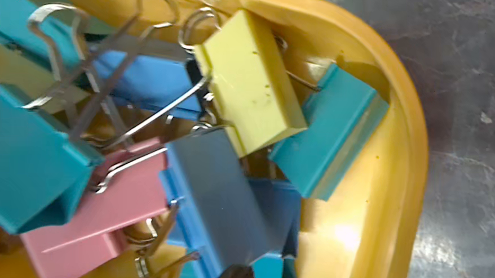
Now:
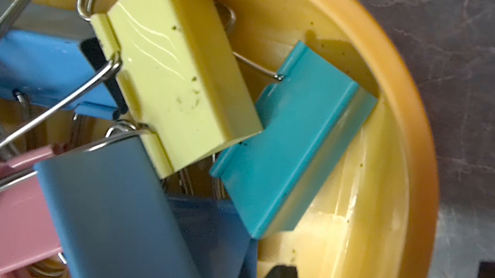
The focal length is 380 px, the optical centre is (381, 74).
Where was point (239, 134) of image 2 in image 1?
[295, 125]
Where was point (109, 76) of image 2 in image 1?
[203, 87]
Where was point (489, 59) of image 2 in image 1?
[472, 77]
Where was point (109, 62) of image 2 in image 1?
[204, 77]
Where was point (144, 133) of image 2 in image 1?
[226, 126]
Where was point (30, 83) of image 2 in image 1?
[140, 94]
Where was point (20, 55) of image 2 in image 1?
[140, 73]
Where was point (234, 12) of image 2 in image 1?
[286, 43]
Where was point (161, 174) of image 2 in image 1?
[239, 155]
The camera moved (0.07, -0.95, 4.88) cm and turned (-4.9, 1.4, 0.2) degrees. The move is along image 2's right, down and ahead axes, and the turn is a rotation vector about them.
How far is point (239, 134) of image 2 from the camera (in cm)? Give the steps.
Same point in image 1: (295, 125)
Lens distortion: small
With the camera's turn undone = (295, 125) rotated by (4.9, -1.4, -0.2) degrees = (286, 93)
Disparity in x = 286 - 239 = 47 px
Pixels from centre = 286 - 381 = -95 px
Depth = (focal length * move right - pixels from centre * move ahead) / disparity = (380 * 0.07 - (-95) * 4.88) / 47 = (26.6 - (-463.6)) / 47 = 490.2 / 47 = 10.4 cm
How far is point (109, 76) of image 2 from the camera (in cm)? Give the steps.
Same point in image 1: (203, 87)
Lens distortion: small
With the camera's turn undone = (203, 87) rotated by (4.9, -1.4, -0.2) degrees = (191, 55)
Disparity in x = 191 - 109 = 82 px
Pixels from centre = 191 - 381 = -190 px
Depth = (focal length * move right - pixels from centre * move ahead) / disparity = (380 * 0.07 - (-190) * 4.88) / 82 = (26.6 - (-927.2)) / 82 = 953.8 / 82 = 11.6 cm
